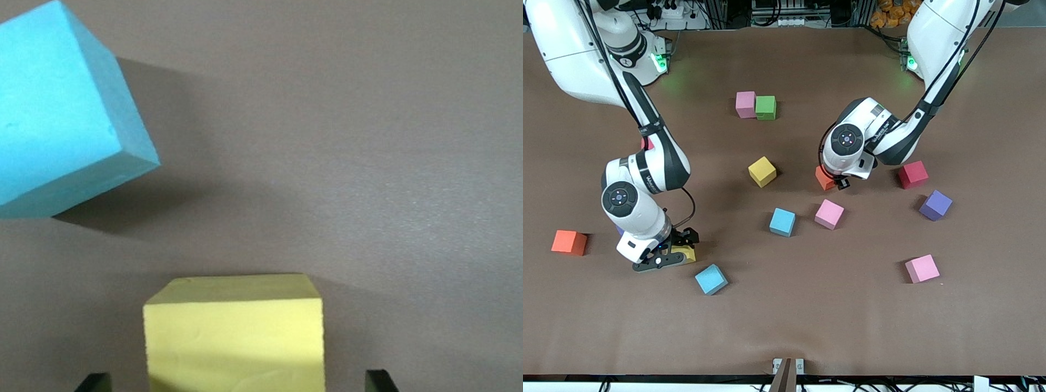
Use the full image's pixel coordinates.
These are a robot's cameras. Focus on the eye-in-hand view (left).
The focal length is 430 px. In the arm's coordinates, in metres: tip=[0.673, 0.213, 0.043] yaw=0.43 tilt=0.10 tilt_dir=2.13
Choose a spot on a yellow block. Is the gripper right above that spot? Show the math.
Yellow block: pixel (238, 380)
Where the gripper would land: (239, 377)
Gap right in the image ≈ 0.000 m
Gap up in the image ≈ 0.003 m
Image right, in the arm's axes = (cos(yaw), sin(yaw)) = (cos(0.43), sin(0.43)) = (0.909, 0.417)
Image up, in the arm's axes = (-sin(yaw), cos(yaw)) = (-0.417, 0.909)
Move = gap right · image right + gap up · image up = 0.000 · (0.909, 0.417) + 0.003 · (-0.417, 0.909) = (-0.001, 0.003) m
Target = tip + move = (0.673, 0.213) + (-0.001, 0.003) = (0.672, 0.216) m
Length of the move = √((-0.001)² + 0.003²) = 0.003 m
Lined up (within 0.02 m)? 0.003 < 0.02, so yes
